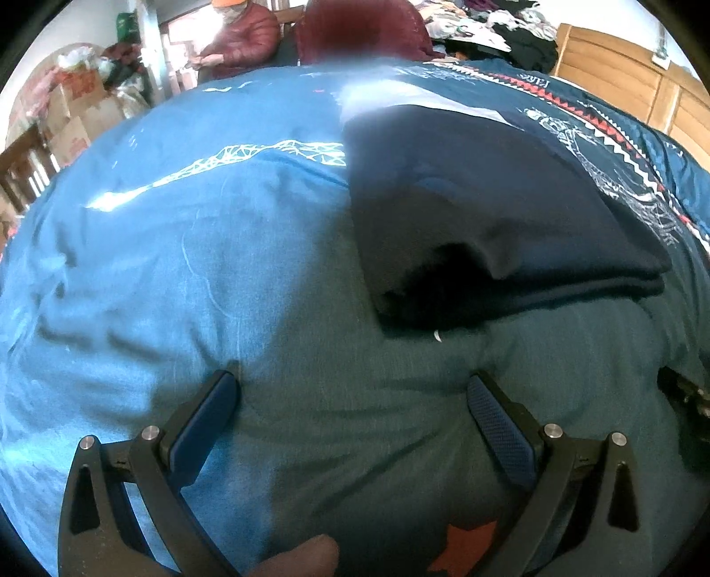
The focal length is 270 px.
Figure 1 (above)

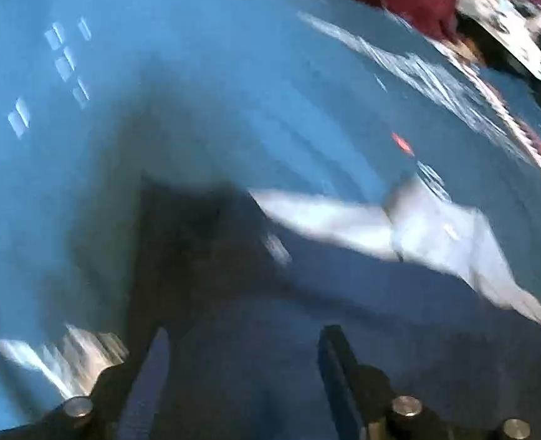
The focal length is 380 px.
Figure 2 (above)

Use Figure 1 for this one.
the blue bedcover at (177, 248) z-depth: 5 inches.
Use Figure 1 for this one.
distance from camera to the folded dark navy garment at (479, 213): 4 inches.
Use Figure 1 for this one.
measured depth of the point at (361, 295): 4 inches.
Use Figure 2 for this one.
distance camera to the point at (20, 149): 7 inches.
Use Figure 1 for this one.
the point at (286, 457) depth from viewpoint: 3 inches.
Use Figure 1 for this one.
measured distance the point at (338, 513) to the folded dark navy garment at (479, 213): 5 inches.
